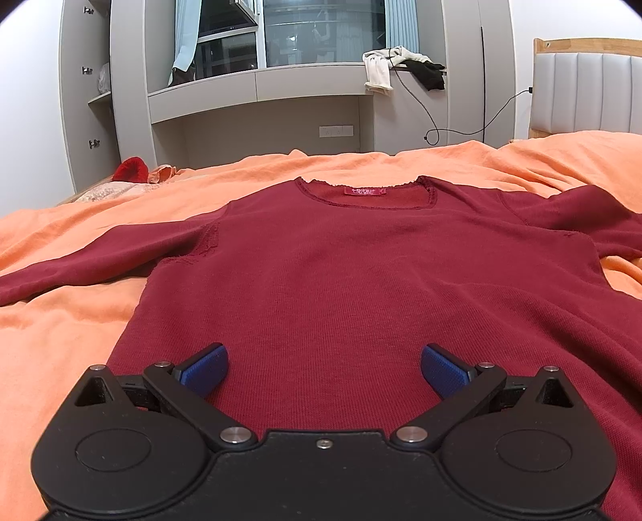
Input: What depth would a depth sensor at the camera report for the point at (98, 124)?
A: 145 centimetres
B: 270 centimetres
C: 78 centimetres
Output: A: 145 centimetres
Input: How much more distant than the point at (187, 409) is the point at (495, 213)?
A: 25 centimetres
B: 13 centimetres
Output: A: 25 centimetres
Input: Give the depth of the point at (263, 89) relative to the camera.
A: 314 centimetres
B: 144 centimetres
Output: B: 144 centimetres
